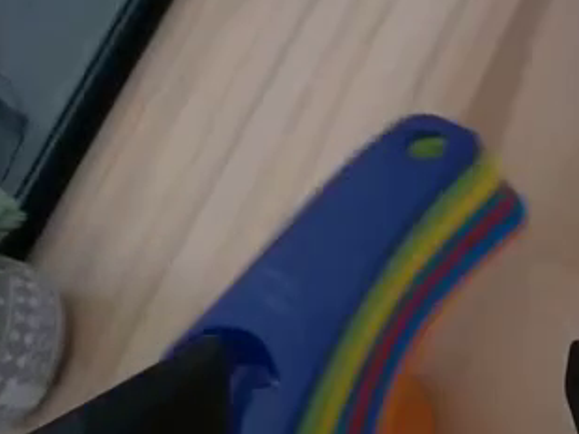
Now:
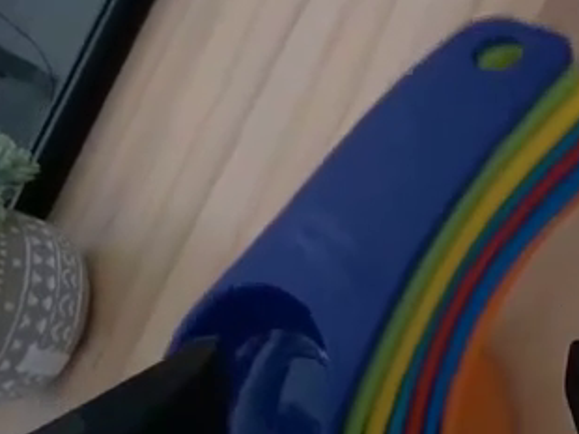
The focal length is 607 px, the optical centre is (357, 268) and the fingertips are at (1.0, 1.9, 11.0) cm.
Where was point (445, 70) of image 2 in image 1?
[383, 157]
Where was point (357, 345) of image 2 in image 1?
[305, 375]
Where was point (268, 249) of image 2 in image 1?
[236, 298]
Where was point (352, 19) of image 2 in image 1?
[313, 97]
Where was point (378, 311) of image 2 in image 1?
[322, 348]
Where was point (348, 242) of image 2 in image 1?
[301, 293]
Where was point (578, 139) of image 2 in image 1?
[486, 213]
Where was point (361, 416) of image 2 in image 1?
[308, 431]
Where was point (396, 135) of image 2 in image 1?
[343, 209]
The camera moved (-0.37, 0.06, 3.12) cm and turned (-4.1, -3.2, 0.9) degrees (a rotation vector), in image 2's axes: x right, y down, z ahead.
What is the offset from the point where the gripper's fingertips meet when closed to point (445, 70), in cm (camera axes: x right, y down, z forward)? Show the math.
Same point in image 1: (383, 157)
Lens distortion: small
With the camera's turn undone = (383, 157) rotated by (4.1, 3.2, -0.9) degrees = (416, 110)
Disparity in y = 110 − 70 = 40 px
Pixels from centre = 110 − 268 = -158 px
Depth = (focal length × move down − pixels from centre × move ahead) / disparity = (607 × 0.06 − (-158) × 3.12) / 40 = (36.42 − (-492.96)) / 40 = 529.38 / 40 = 13.2 cm
Right of the camera = (x − centre x) × depth / focal length = (445 − 357) × 13.2 / 607 = 1.9 cm
Down from the camera = (y − centre y) × depth / focal length = (70 − 268) × 13.2 / 607 = -4.3 cm
From the fingertips = (right, down, depth) − fingertips = (1.9, -4.3, 13.2) − (1.0, 1.9, 11.0) = (0.9, -6.2, 2.2) cm
Between the fingers? no
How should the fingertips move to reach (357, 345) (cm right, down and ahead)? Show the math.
Same point in image 1: (305, 375)
Lens distortion: small, but the parallax is too slight for a reliable depth
Estimated depth ≈ 11.5 cm
Right of the camera = (x − centre x) × depth / focal length = (357 − 357) × 11.5 / 607 = 0.0 cm
Down from the camera = (y − centre y) × depth / focal length = (345 − 268) × 11.5 / 607 = 1.5 cm
From the fingertips = (right, down, depth) − fingertips = (0.0, 1.5, 11.5) − (1.0, 1.9, 11.0) = (-1.0, -0.4, 0.5) cm
Between the fingers? maybe
